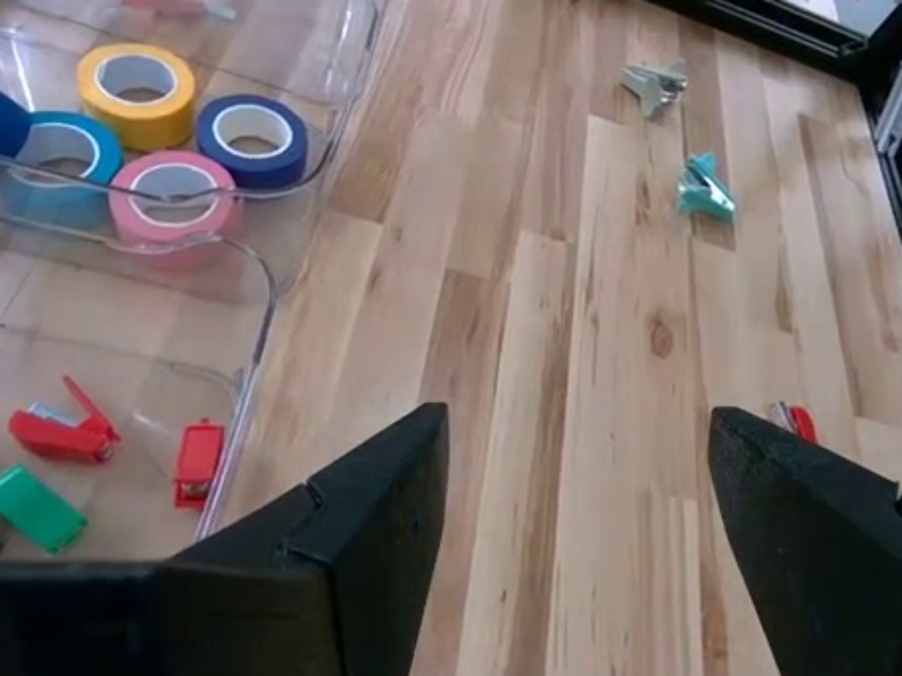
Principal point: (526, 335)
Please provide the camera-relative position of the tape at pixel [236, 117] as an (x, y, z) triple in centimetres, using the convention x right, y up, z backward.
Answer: (-17.4, 13.0, -38.4)
